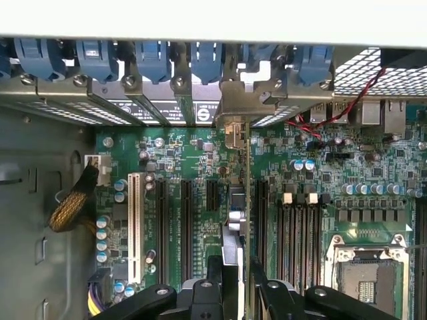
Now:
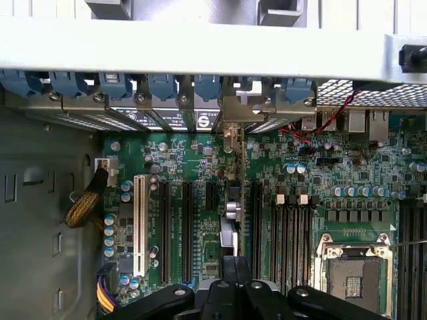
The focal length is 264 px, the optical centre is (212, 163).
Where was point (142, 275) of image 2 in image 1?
[138, 281]
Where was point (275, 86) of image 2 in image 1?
[286, 67]
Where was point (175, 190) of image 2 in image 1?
[173, 189]
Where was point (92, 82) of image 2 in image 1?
[71, 62]
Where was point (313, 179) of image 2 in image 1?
[322, 176]
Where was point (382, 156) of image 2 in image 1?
[397, 151]
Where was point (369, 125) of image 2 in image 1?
[384, 116]
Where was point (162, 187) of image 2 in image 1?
[159, 186]
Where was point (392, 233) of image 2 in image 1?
[408, 233]
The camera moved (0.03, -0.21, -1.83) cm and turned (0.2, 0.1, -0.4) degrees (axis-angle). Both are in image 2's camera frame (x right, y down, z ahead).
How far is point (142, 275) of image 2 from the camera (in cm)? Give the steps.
Same point in image 1: (138, 281)
Lens distortion: small
Corrected for the turn = (138, 281) rotated by (-0.2, -0.1, 0.4) degrees = (137, 282)
Shift in y = 282 - 275 = 7 px, too small to triangulate
Estimated depth: about 22.2 cm
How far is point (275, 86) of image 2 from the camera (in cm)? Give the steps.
Same point in image 1: (286, 67)
Lens distortion: small
Corrected for the turn = (286, 67) rotated by (-0.2, -0.1, 0.4) degrees = (286, 69)
Shift in y = 69 - 86 = -17 px
Pixels from centre = 69 - 163 = -94 px
Depth = (focal length * move down - pixels from centre * move ahead) / shift = (264 * (-0.21) - (-94) * (-1.83)) / (-17) = (-55.44 - 172.02) / (-17) = -227.46 / (-17) = 13.4 cm
